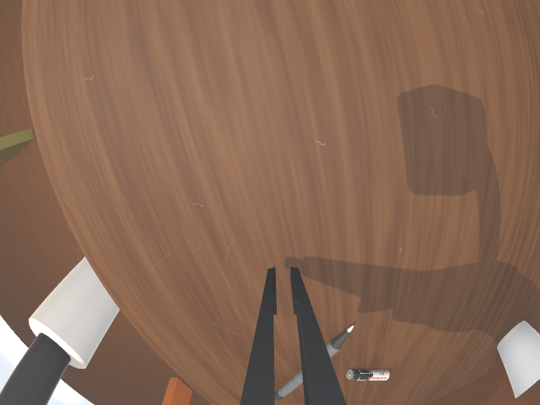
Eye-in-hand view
1. does the spot at pixel (240, 188) sit closer to the lens than the spot at pixel (351, 67) does
Answer yes or no.
no
2. In terms of depth, which comes first from the camera: the pen at (298, 379) or the spot at pixel (400, 208)?
spot at pixel (400, 208)
3. Is the spot at pixel (283, 356) more distant from the camera than 300mm? Answer yes or no.
no
4. Are the camera and the battery at (367, 375) separated by more than 60mm? Answer yes or no.
yes
5. Is the distance from the camera to the spot at pixel (470, 194) greater than the distance to the spot at pixel (477, 321)? Answer yes or no.
no
6. Tell me the distance between the camera and the spot at pixel (440, 253). (Unit: millimetres)
114
